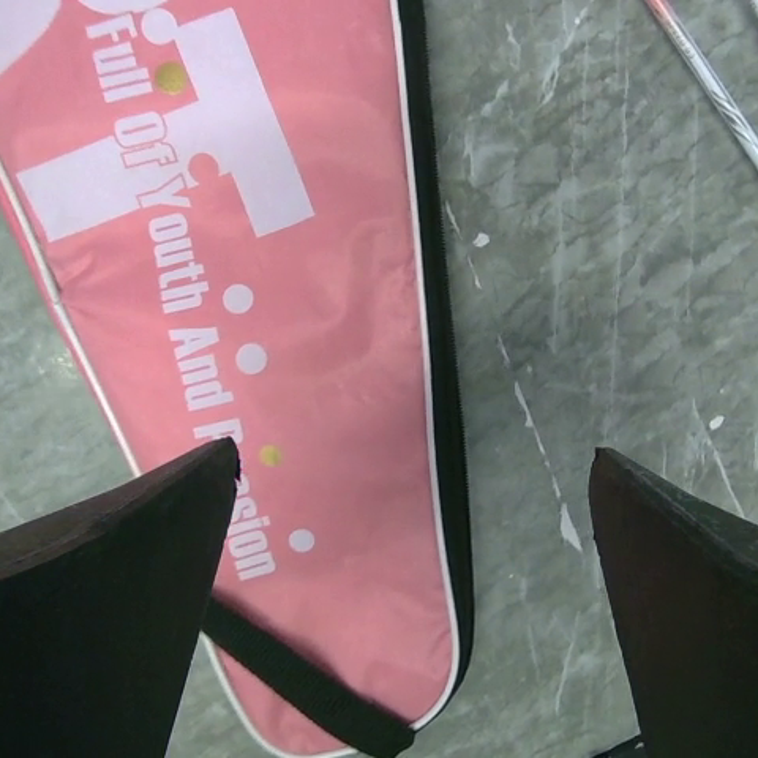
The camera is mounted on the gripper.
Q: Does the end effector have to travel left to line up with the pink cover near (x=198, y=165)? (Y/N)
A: Y
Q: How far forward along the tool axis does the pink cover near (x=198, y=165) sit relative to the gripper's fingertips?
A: 134 mm forward.
